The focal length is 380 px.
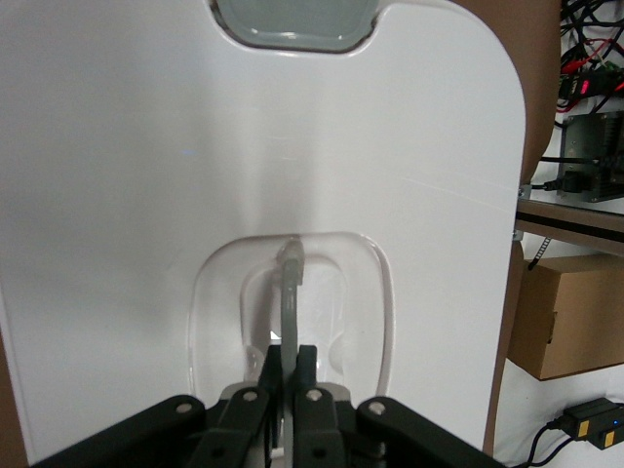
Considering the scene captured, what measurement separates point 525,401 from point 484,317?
0.591 m

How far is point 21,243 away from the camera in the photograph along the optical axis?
0.458 feet

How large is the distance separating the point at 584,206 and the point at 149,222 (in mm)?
624

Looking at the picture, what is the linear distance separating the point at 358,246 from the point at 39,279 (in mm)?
130

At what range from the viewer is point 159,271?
0.496 feet

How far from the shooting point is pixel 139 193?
0.466 ft

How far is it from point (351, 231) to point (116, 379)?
0.391 feet

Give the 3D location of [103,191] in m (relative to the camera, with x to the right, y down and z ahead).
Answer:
(-0.078, -0.017, 0.139)

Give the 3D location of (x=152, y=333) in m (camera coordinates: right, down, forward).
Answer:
(-0.068, 0.040, 0.157)

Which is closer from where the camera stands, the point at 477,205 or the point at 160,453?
the point at 160,453

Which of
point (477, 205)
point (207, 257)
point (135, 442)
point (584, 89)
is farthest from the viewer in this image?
point (584, 89)

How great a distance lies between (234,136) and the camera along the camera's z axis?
0.490 ft

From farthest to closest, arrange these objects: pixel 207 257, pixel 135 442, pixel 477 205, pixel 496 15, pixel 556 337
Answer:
pixel 556 337 > pixel 496 15 > pixel 477 205 > pixel 207 257 > pixel 135 442

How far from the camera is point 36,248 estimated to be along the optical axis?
14.1cm

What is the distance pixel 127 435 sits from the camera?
0.323 ft

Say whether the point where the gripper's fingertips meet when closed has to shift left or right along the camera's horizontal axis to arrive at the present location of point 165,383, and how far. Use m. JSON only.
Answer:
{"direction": "left", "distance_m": 0.055}

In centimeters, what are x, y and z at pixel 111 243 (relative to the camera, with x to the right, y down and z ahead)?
(-7.8, 0.2, 14.4)

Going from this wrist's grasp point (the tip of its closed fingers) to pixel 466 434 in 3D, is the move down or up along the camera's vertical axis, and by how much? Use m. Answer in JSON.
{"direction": "down", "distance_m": 0.052}

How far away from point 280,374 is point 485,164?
0.437 ft

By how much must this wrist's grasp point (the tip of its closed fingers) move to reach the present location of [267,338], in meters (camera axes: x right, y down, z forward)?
(-0.011, -0.017, 0.006)

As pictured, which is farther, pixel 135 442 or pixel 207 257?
pixel 207 257

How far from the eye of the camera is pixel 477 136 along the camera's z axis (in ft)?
0.572

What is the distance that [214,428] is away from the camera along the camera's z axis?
0.097 meters

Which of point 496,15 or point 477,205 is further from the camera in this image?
point 496,15

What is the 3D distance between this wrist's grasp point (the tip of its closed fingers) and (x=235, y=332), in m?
0.032

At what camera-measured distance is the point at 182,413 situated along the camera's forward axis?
0.107 meters

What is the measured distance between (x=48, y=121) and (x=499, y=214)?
7.78 inches
